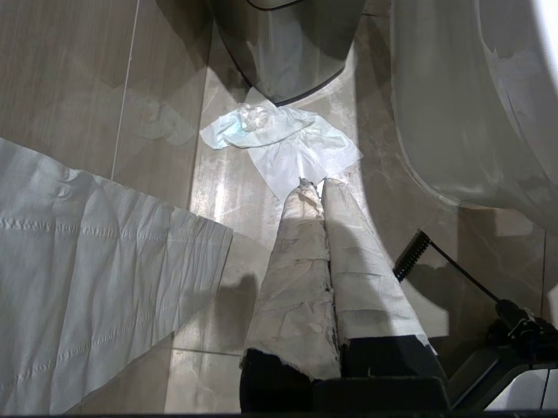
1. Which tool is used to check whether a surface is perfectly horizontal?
A spirit level
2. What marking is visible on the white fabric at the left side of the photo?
The white fabric has lines of stitching running across it.
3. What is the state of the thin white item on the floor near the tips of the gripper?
It is crumpled and spread out loosely.
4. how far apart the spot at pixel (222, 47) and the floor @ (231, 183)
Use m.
roughly 0.255 meters
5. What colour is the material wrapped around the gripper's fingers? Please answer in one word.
White
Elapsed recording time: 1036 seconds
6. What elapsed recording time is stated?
The stated elapsed recording time is 1036 seconds.
